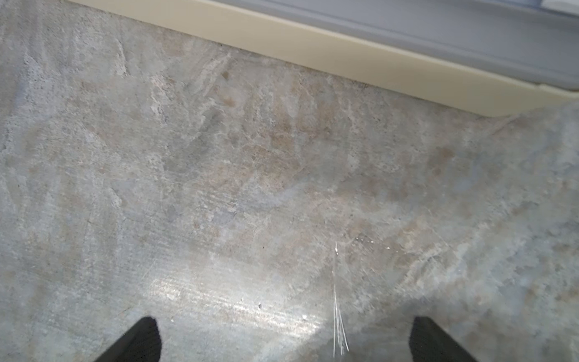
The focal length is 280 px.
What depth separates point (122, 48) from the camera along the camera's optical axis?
0.200 m

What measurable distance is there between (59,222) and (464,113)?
0.962 feet

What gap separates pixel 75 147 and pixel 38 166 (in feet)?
0.118

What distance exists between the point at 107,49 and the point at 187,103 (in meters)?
0.073

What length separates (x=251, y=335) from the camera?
0.195 m

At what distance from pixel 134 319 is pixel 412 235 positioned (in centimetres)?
20.3

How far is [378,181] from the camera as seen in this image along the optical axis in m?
0.178

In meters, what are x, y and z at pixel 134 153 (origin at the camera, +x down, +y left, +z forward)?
(-0.019, 0.112, 0.202)

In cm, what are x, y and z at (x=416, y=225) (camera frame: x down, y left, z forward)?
(2.6, -7.9, 17.5)

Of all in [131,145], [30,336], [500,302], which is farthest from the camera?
[30,336]

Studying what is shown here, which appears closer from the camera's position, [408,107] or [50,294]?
[408,107]

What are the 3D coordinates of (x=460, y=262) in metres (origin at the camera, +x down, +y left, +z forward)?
(0.046, -0.105, 0.172)

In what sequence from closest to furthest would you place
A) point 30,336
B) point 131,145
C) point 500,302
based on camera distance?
point 500,302 → point 131,145 → point 30,336

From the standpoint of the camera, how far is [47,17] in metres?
0.209

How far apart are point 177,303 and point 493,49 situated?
227 millimetres

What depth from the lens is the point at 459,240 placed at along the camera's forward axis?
0.172 metres

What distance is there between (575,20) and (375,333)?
0.174 m

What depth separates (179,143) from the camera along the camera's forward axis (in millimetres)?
197

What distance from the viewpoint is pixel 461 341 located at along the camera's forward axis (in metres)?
0.174

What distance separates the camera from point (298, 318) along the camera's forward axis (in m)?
0.189

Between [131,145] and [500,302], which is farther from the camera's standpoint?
[131,145]

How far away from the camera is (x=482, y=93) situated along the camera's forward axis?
0.434ft
